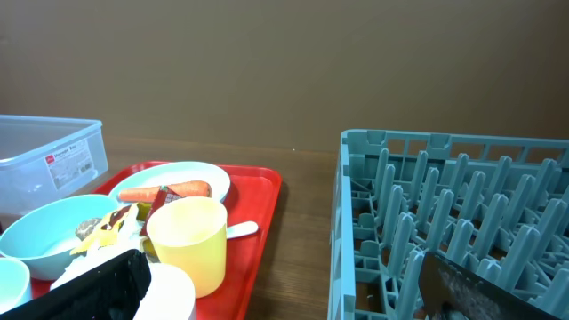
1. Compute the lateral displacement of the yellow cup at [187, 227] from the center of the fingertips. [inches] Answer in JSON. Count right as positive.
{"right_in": -4}
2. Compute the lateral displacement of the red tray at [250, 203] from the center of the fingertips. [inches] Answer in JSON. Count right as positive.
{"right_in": -2}
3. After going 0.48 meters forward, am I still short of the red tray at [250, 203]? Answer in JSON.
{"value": false}
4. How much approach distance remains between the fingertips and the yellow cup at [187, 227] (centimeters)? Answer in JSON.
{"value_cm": 18}
